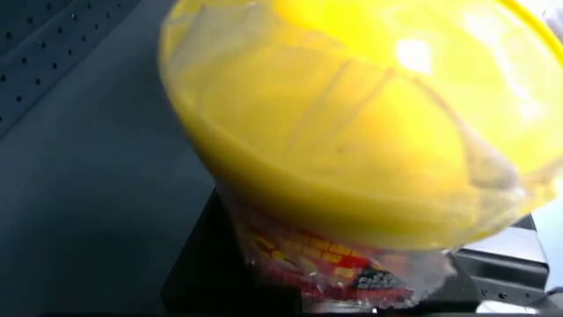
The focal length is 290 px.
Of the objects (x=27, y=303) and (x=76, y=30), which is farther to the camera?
(x=76, y=30)

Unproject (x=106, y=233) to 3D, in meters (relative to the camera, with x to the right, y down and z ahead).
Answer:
(-0.130, 0.053, 0.215)

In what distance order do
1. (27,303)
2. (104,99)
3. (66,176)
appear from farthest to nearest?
(104,99)
(66,176)
(27,303)

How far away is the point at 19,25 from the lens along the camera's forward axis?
24.0 centimetres

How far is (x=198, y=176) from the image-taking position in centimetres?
25.1

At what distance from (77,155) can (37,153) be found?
3.2 cm

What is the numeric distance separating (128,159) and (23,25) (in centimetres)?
14.1

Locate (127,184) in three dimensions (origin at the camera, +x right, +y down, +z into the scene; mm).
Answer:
(-127, 18, 239)

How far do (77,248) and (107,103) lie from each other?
149mm

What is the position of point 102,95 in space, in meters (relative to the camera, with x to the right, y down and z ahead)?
(-0.182, -0.069, 0.294)

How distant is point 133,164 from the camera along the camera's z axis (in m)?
0.25

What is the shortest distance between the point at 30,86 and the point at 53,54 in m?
0.04

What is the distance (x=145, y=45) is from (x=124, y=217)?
227mm

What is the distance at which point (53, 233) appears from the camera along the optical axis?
0.689ft

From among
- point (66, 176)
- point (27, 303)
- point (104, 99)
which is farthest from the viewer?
point (104, 99)

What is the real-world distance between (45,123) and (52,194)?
0.08m

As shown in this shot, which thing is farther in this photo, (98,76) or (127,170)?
(98,76)

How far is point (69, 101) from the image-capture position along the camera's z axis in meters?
0.28

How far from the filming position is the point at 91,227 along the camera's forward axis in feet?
0.71

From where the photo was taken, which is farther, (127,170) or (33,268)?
(127,170)

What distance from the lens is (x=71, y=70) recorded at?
29.8cm

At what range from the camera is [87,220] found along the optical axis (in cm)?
21.9

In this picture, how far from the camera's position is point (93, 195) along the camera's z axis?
0.23 meters
